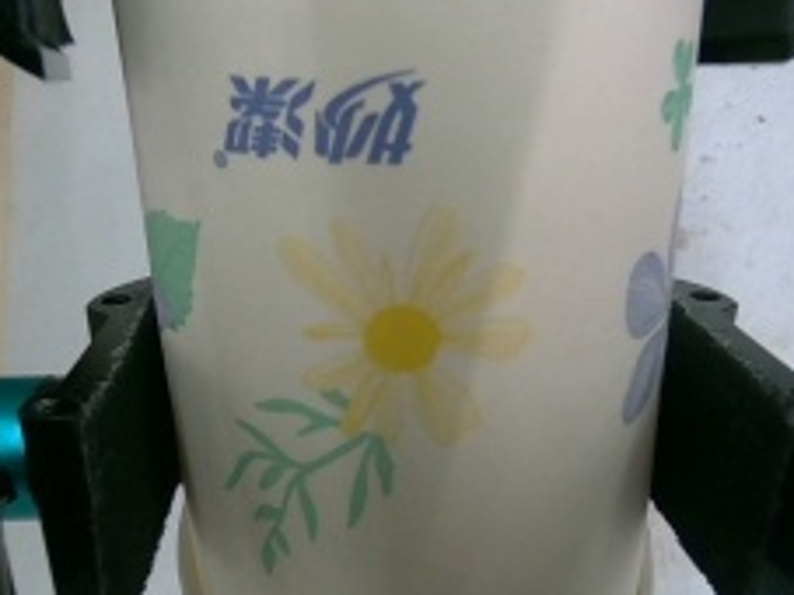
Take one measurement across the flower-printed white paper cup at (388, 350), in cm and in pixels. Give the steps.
Real size ≈ 5.5 cm
Opposite edges: (166, 350), (659, 350)
Size in the image = 659 - 166 = 493 px
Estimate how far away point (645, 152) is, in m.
0.07
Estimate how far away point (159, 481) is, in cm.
9.5
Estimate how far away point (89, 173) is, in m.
0.21
